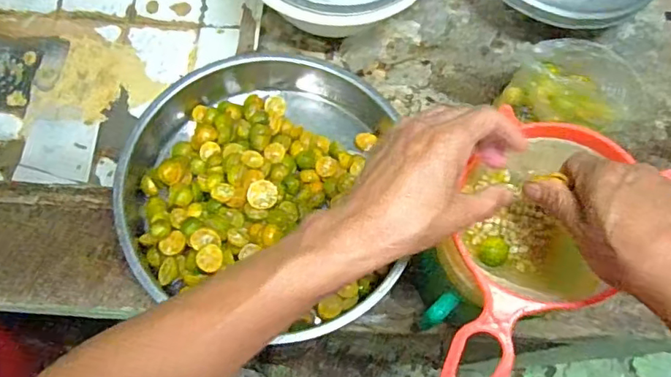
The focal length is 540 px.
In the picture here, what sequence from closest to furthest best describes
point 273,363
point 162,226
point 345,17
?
point 162,226, point 345,17, point 273,363

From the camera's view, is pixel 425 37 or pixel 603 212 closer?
pixel 603 212

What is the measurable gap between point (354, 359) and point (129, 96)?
0.83 meters

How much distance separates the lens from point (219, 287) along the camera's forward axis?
0.33 meters

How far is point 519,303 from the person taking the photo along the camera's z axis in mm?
404

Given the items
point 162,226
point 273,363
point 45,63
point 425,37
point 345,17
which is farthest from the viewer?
point 273,363

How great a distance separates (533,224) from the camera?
0.45m

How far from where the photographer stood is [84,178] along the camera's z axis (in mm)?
733

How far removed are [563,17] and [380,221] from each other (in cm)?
43.7

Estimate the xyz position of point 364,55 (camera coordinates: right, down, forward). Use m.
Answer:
(0.037, -0.172, 0.694)

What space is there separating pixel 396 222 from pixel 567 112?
1.149 feet

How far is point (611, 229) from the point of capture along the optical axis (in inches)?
12.80

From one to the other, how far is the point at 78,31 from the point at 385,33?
46.7 centimetres

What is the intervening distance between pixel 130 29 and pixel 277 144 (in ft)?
1.22

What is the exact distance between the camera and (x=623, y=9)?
24.72 inches

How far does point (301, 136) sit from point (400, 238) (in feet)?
1.05

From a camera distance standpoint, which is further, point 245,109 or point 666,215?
point 245,109

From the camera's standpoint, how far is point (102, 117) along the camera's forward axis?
766 millimetres

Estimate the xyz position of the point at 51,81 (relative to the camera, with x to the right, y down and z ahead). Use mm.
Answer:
(-408, -154, 771)

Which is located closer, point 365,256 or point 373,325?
point 365,256

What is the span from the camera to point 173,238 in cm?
56.3

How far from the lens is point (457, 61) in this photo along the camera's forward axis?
69.8 centimetres

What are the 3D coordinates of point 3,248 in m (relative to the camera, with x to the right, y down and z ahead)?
(-0.361, 0.065, 0.583)
